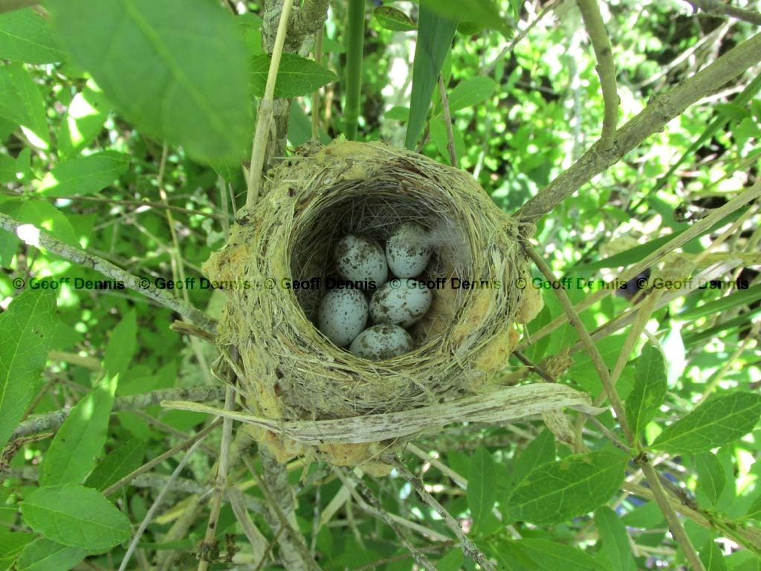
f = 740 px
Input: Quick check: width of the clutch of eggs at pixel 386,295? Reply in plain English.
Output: 1.1 in or so.
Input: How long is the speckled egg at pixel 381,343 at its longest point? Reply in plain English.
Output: About 0.7 in.
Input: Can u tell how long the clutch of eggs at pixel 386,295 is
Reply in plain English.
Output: I'd put the clutch of eggs at pixel 386,295 at 1.6 in.
